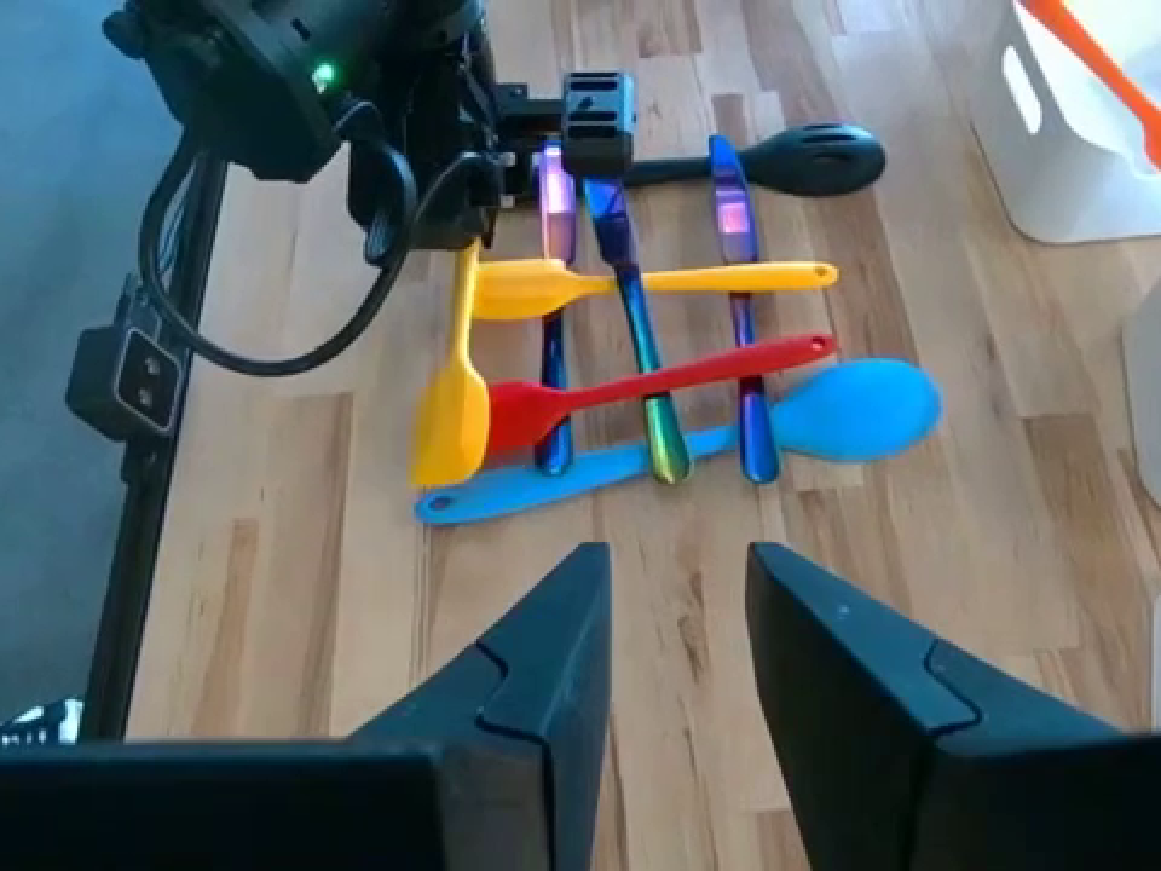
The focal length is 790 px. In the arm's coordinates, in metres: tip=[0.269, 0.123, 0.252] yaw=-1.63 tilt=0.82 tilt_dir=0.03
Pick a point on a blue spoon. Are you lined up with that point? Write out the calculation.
Blue spoon: pixel (855, 414)
Going straight down, the gripper lands at: (690, 742)
Gap right in the image ≈ 0.091 m
Gap up in the image ≈ 0.158 m
Image right, in the arm's axes = (cos(yaw), sin(yaw)) = (cos(-1.63), sin(-1.63)) = (-0.059, -0.998)
Image up, in the arm's axes = (-sin(yaw), cos(yaw)) = (0.998, -0.059)
Move = gap right × image right + gap up × image up = 0.091 × (-0.059, -0.998) + 0.158 × (0.998, -0.059) = (0.152, -0.100) m
Target = tip + move = (0.269, 0.123) + (0.152, -0.100) = (0.421, 0.023) m
Distance to move = √(0.152² + (-0.100)²) = 0.182 m
Lined up (within 0.02 m)? 0.182 ≥ 0.02, so no
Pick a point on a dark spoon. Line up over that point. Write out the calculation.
Dark spoon: pixel (823, 158)
Going straight down, the gripper lands at: (690, 742)
Gap right in the image ≈ 0.093 m
Gap up in the image ≈ 0.326 m
Image right, in the arm's axes = (cos(yaw), sin(yaw)) = (cos(-1.63), sin(-1.63)) = (-0.059, -0.998)
Image up, in the arm's axes = (-sin(yaw), cos(yaw)) = (0.998, -0.059)
Move = gap right × image right + gap up × image up = 0.093 × (-0.059, -0.998) + 0.326 × (0.998, -0.059) = (0.320, -0.112) m
Target = tip + move = (0.269, 0.123) + (0.320, -0.112) = (0.589, 0.011) m
Distance to move = √(0.320² + (-0.112)²) = 0.339 m
Lined up already (within 0.02 m)? 0.339 ≥ 0.02, so no
